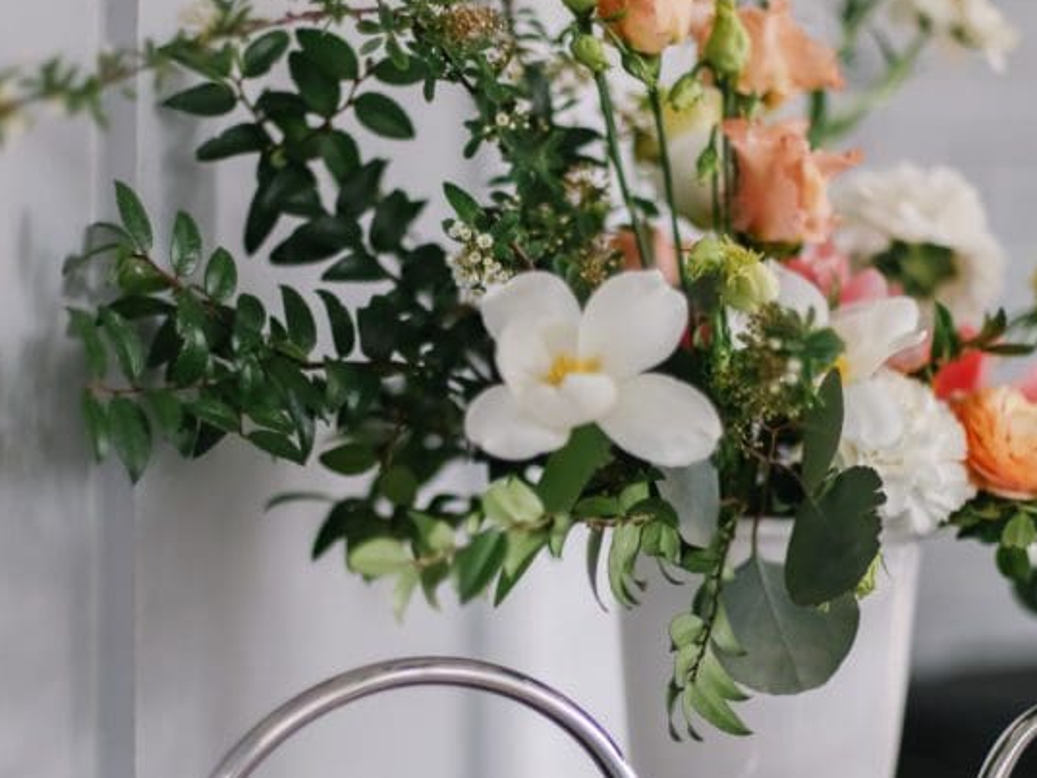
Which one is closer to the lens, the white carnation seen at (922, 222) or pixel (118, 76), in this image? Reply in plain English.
Pixel (118, 76).

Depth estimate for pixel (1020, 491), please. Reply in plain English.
Pixel (1020, 491) sits about 41 inches away.

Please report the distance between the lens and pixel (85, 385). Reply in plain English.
It's about 38 inches away.

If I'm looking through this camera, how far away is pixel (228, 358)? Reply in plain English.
Depth: 38 inches.

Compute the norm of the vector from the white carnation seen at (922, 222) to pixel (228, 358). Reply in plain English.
About 12 inches, straight-line.

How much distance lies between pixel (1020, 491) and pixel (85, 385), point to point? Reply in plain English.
Straight line: 12 inches.

